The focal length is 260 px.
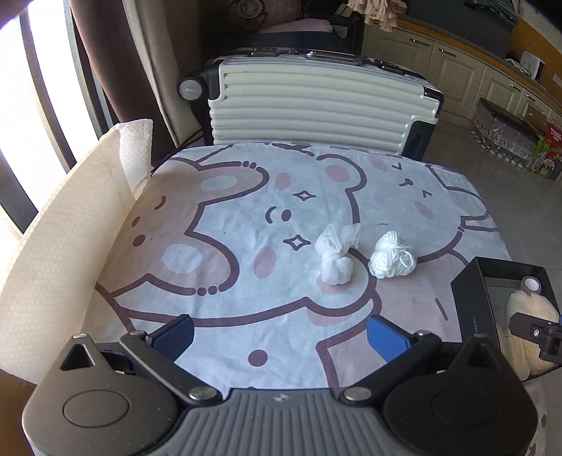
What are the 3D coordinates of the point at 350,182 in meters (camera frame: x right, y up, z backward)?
(0.129, 0.134, -0.455)

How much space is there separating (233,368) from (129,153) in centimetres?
39.7

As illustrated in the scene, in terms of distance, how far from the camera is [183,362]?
0.27 m

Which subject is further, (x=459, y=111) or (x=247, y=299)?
(x=459, y=111)

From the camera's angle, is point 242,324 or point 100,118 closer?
point 242,324

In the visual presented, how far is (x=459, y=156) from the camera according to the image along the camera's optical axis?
0.91 m

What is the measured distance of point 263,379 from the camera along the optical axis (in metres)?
0.26

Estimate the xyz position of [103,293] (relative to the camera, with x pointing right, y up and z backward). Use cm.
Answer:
(-26.6, -5.7, -32.8)

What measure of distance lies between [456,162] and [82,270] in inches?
49.32

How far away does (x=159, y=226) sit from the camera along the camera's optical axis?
0.39 meters

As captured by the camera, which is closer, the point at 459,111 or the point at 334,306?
the point at 334,306

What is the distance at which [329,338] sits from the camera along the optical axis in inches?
11.41

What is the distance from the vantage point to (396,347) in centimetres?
10.2

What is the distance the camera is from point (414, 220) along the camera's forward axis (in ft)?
1.33

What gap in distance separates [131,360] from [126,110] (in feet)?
1.68

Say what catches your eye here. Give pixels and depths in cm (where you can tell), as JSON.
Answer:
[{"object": "black box", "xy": [471, 298], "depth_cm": 27.6}, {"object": "purple tape roll", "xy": [531, 284]}, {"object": "cream ribbed suitcase", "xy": [316, 102], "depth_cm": 43.8}, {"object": "bear-print cloth", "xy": [246, 281], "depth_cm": 33.4}]

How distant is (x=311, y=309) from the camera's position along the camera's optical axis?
312 mm

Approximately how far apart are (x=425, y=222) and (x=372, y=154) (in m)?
0.19
